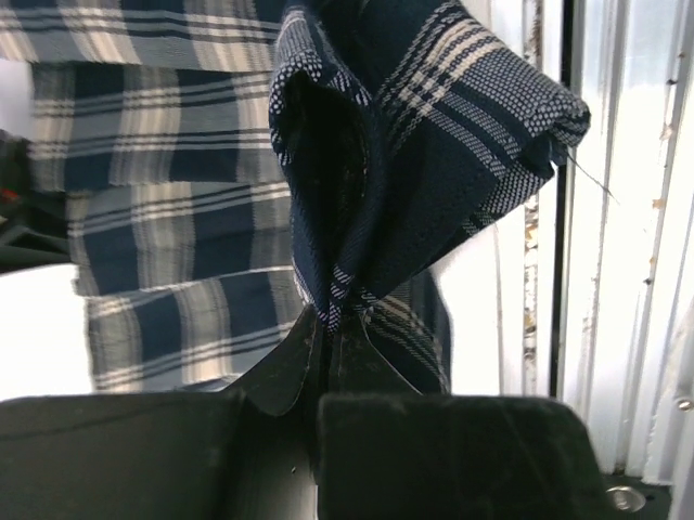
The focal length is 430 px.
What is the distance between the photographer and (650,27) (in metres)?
0.209

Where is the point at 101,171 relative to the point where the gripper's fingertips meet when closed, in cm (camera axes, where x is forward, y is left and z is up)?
(11.1, 15.4, 7.2)

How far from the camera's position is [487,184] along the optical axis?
0.398 ft

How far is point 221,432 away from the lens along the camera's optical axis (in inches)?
1.33

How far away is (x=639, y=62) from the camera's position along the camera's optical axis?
218mm

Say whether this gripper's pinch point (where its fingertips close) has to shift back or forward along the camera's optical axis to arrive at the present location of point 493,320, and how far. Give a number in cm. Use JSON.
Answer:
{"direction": "forward", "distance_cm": 16.2}

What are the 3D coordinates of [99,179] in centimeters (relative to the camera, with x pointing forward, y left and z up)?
(26.2, 16.2, 5.1)

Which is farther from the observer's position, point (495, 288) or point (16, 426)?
point (495, 288)

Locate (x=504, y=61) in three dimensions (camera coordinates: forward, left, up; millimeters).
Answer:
(117, -43, 56)

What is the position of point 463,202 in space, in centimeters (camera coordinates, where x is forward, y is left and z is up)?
(12.3, -3.2, 1.7)

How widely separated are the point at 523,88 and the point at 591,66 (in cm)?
14.9

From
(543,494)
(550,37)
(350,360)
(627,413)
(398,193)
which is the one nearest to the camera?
(543,494)

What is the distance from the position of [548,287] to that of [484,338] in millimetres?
62

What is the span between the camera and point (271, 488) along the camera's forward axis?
0.052 m

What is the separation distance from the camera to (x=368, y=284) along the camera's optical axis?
0.417ft

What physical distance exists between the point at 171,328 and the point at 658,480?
0.397 metres

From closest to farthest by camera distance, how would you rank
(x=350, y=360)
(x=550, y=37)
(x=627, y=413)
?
(x=350, y=360) < (x=550, y=37) < (x=627, y=413)

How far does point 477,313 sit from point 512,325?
2.7 centimetres

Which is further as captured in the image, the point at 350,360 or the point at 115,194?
the point at 115,194

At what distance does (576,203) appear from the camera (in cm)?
25.9

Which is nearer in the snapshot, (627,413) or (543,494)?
(543,494)

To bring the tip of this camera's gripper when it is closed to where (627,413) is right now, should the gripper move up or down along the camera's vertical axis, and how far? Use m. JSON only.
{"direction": "down", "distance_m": 0.103}

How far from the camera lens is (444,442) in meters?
0.029

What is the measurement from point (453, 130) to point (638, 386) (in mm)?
288

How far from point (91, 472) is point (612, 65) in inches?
10.83

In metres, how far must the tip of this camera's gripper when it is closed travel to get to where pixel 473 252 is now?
0.169

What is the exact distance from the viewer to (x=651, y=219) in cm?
25.1
